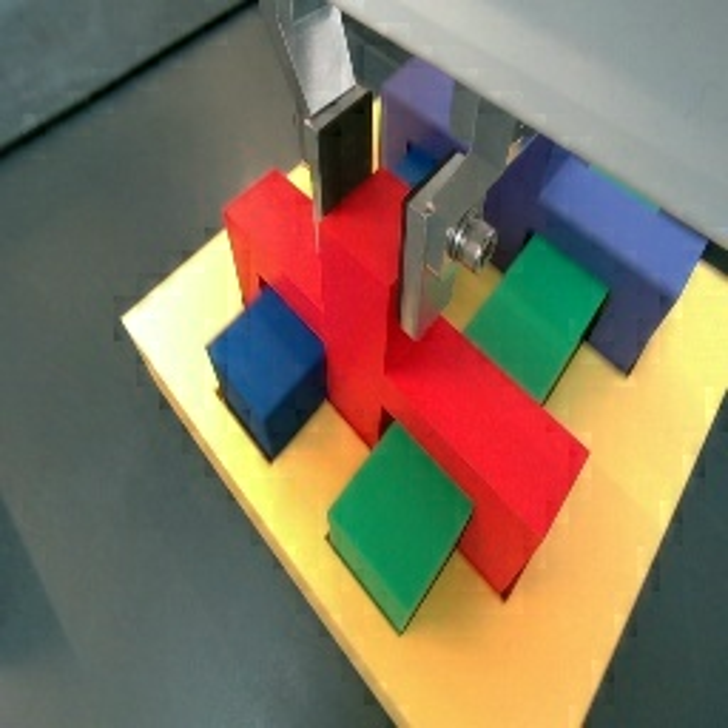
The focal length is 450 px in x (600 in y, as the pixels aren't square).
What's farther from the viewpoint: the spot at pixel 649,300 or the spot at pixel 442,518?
the spot at pixel 649,300
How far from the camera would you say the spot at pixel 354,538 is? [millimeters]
146 mm
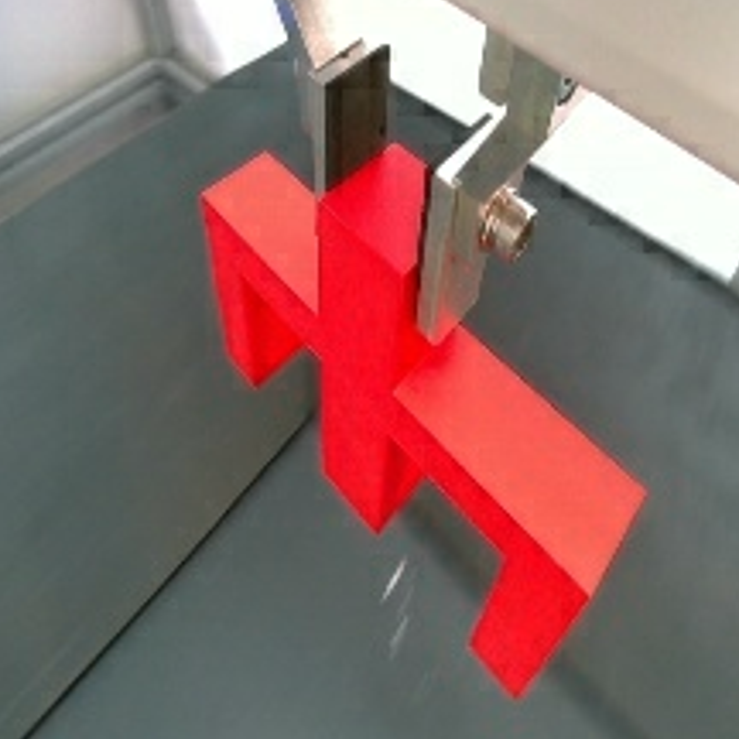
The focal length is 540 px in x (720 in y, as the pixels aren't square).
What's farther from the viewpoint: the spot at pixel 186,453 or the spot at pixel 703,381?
the spot at pixel 186,453
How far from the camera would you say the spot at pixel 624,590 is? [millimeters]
331 mm
